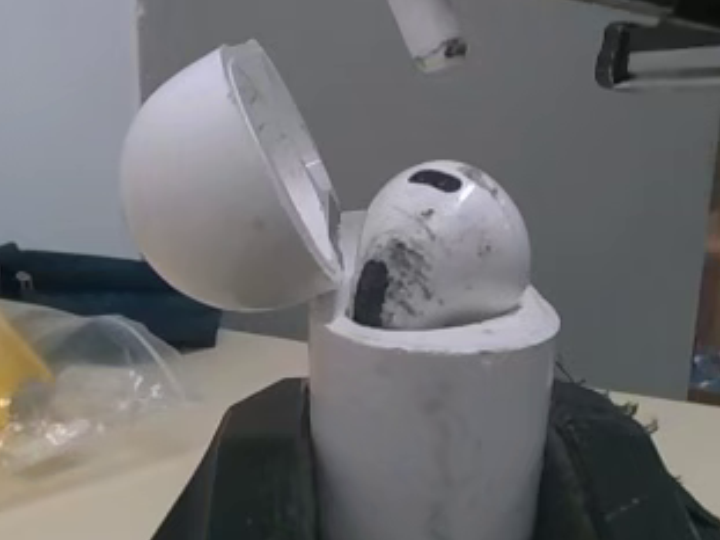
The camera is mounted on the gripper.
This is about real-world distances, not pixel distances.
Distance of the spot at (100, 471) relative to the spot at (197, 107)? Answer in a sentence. The direct distance between the spot at (197, 107) and the spot at (100, 471) works out to 44.0 centimeters.
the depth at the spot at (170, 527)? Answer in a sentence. The range from the camera to the spot at (170, 527) is 7.0 centimeters.
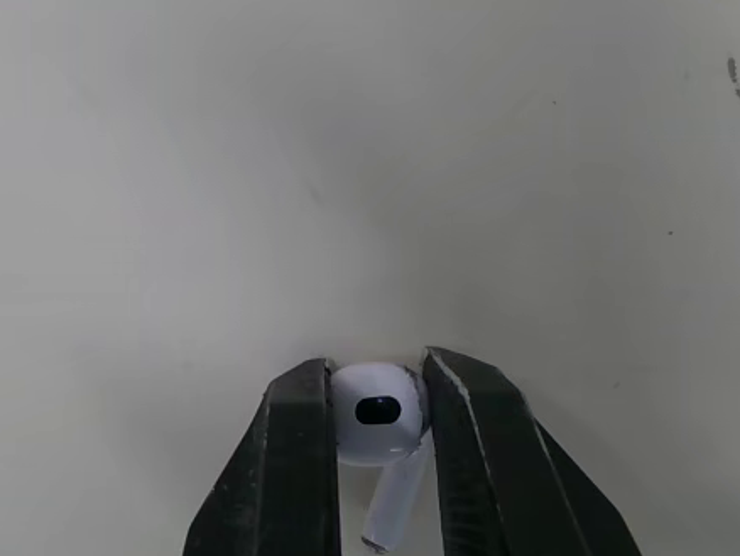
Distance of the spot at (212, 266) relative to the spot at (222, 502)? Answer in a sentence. The direct distance between the spot at (222, 502) and the spot at (212, 266) works out to 4.2 centimeters.
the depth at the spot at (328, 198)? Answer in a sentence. The range from the camera to the spot at (328, 198) is 9.8 centimeters.
